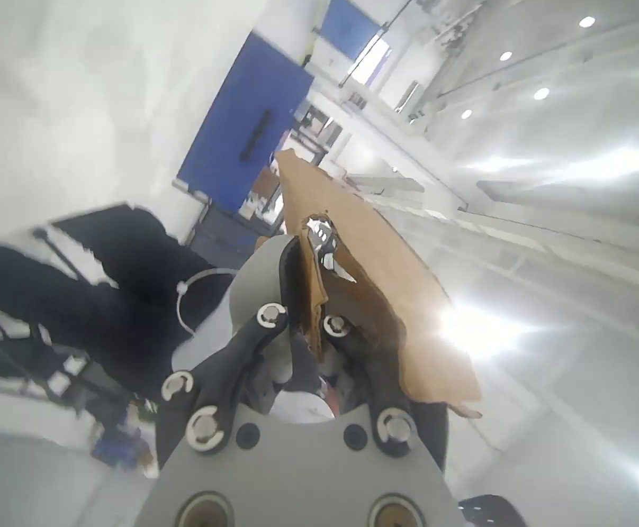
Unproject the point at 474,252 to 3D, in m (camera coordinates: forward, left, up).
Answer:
(6.317, -3.770, 0.277)

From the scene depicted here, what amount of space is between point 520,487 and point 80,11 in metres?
5.942

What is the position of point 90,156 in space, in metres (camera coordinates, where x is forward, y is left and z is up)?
(0.249, 0.251, 0.117)

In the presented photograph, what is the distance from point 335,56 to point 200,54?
5957 mm

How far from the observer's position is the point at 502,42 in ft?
16.056

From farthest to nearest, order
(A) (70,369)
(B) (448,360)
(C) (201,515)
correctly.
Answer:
(A) (70,369)
(B) (448,360)
(C) (201,515)

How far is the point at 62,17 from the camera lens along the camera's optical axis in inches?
5.44

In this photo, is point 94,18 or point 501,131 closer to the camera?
point 94,18

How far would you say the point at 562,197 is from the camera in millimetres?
4570

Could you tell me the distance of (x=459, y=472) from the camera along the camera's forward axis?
4494mm

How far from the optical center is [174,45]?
0.281 meters

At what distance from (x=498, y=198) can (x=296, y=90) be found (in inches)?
272.84

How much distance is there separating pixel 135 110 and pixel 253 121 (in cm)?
37.2

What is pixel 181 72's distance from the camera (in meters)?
0.332

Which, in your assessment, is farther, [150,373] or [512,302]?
[512,302]

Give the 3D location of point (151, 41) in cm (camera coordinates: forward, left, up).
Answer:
(24.0, 17.8, 23.7)

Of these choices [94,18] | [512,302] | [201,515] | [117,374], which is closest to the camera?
[201,515]

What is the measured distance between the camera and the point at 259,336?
8.3 centimetres

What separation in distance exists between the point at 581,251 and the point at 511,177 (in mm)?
1972

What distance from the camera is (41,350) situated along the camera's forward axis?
3.315 ft

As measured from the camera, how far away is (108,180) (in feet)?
1.002

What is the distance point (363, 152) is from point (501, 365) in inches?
247.91

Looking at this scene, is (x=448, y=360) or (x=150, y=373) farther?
(x=150, y=373)
